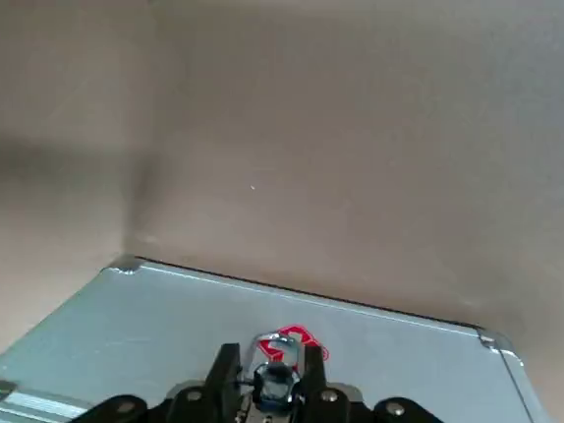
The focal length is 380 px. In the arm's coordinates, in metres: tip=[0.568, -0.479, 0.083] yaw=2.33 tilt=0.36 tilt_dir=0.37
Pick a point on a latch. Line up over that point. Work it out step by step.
Latch: at (273, 381)
Going straight down, the gripper lands at: (273, 365)
Error right in the picture ≈ 0.005 m
Error up in the picture ≈ 0.012 m, ignoring height (the point only appears below the landing spot because of the viewpoint)
Picture right, in the arm's axes = (cos(yaw), sin(yaw)) = (cos(2.33), sin(2.33)) = (-0.688, 0.725)
Picture up, in the arm's axes = (-sin(yaw), cos(yaw)) = (-0.725, -0.688)
Move = error right × picture right + error up × picture up = 0.005 × (-0.688, 0.725) + 0.012 × (-0.725, -0.688) = (-0.012, -0.005) m
Target = tip + move = (0.568, -0.479) + (-0.012, -0.005) = (0.556, -0.484) m
Length of the move = √((-0.012)² + (-0.005)²) = 0.013 m
Lined up already (within 0.02 m)? 0.013 < 0.02, so yes
